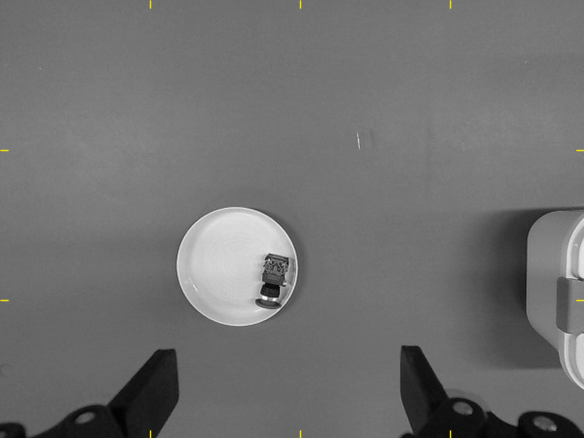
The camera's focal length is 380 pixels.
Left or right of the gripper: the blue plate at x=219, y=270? Left.
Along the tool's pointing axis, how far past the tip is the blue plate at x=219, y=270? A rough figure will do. About 17 inches.
